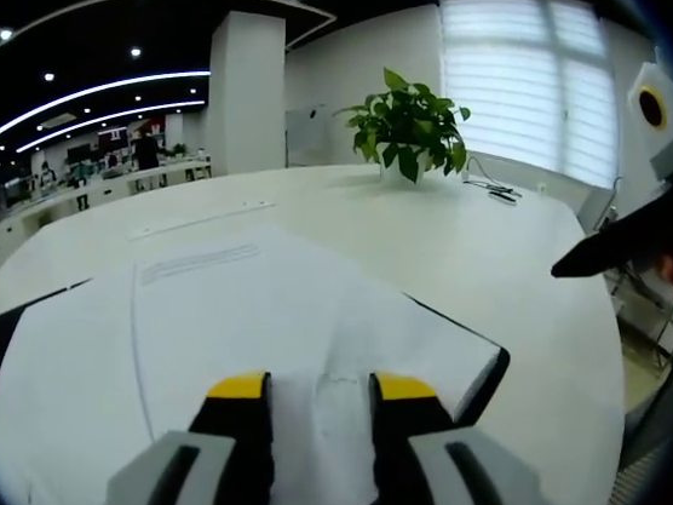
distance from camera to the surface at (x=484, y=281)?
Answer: 23.0 cm.
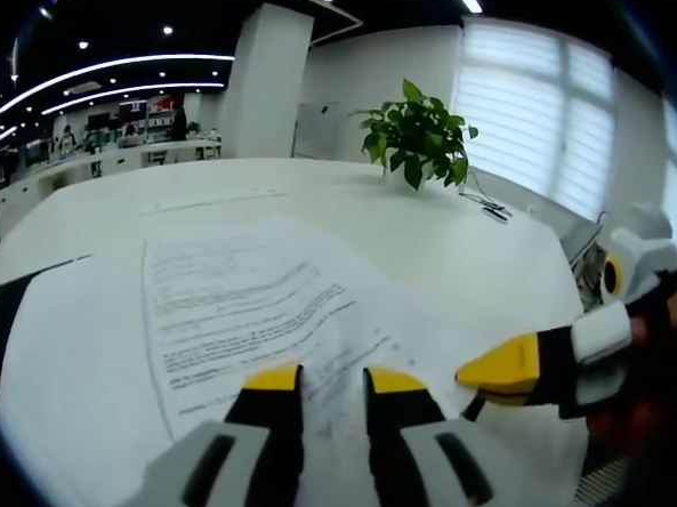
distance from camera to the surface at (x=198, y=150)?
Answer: 380.9 cm.
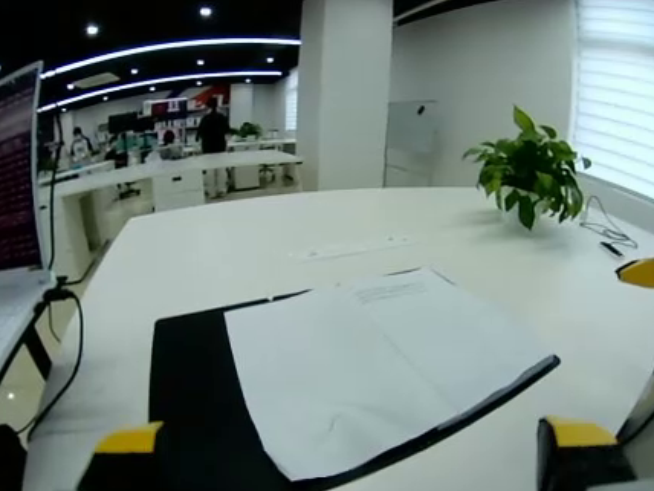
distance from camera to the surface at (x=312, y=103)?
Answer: 286.2 cm.
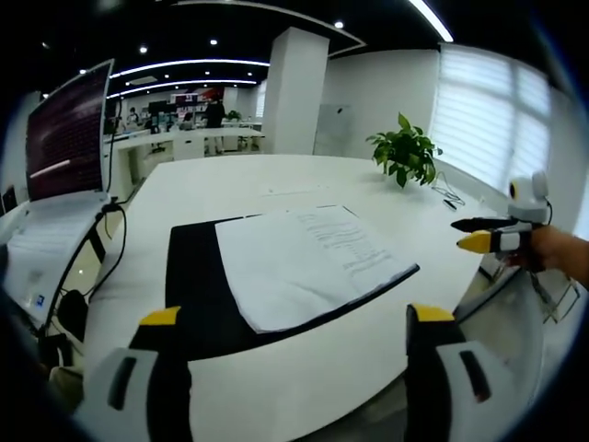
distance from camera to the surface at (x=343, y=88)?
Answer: 304.0 cm.
